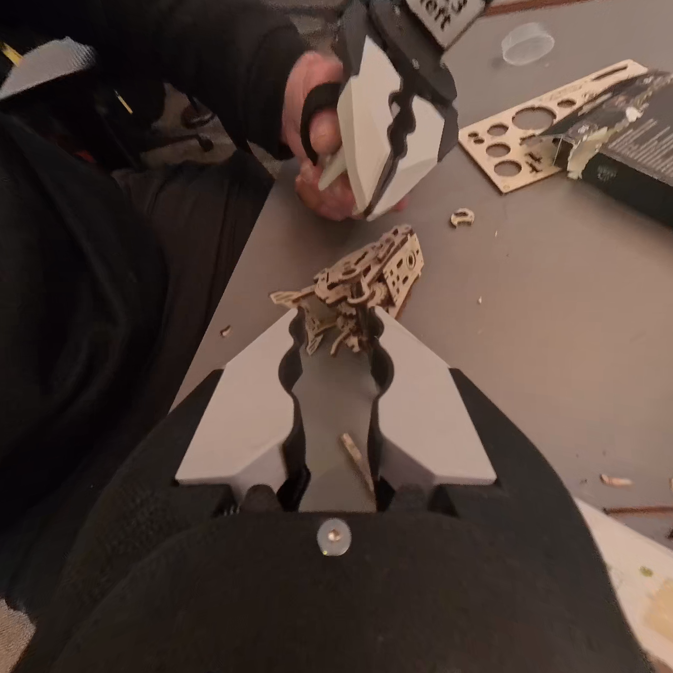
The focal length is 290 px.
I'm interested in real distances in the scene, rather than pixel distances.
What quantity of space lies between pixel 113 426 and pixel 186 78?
30.7 cm

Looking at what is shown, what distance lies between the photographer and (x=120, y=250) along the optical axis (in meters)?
0.250

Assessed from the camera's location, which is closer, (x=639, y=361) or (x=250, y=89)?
(x=639, y=361)

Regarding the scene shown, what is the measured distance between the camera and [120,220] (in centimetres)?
26.5

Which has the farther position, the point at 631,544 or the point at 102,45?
the point at 102,45

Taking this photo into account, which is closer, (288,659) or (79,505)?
(288,659)

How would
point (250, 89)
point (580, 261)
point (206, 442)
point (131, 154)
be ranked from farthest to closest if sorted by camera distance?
point (131, 154) → point (250, 89) → point (580, 261) → point (206, 442)

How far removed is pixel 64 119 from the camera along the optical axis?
1.245 feet

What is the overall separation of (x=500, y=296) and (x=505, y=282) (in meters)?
0.012

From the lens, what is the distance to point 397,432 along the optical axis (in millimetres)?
72

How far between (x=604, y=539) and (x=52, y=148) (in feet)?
1.498

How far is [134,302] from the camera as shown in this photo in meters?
0.247

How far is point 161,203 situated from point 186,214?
40 millimetres

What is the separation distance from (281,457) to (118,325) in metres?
0.234

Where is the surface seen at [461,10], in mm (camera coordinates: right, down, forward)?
(74, -195, 172)

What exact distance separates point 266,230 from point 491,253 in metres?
0.204

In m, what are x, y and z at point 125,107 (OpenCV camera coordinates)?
(-0.776, -0.842, 1.064)

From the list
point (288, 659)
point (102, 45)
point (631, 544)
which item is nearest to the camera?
point (288, 659)

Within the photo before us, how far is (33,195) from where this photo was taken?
8.26 inches

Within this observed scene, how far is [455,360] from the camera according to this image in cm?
19.6

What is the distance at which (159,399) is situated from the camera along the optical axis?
0.237m

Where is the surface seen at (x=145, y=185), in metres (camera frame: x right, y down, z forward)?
(-0.221, -0.176, 0.335)

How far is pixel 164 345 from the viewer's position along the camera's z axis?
0.256m
